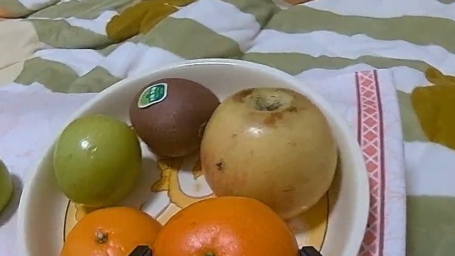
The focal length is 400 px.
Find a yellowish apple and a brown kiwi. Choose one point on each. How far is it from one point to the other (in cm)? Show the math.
Yellowish apple: at (270, 151), depth ≈ 18.6 cm
Brown kiwi: at (174, 117), depth ≈ 23.4 cm
Offset across the image ≈ 5.5 cm
Depth offset = 23.4 − 18.6 = 4.8 cm
Distance = √(offset across the image² + depth offset²) = √(5.5² + 4.8²) = 7.3 cm
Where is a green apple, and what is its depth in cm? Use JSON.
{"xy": [98, 159], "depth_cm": 21.5}
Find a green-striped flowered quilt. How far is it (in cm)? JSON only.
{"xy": [270, 7], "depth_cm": 67.3}
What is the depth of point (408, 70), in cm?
47.5
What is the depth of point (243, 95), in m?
0.208
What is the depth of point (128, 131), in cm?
22.8
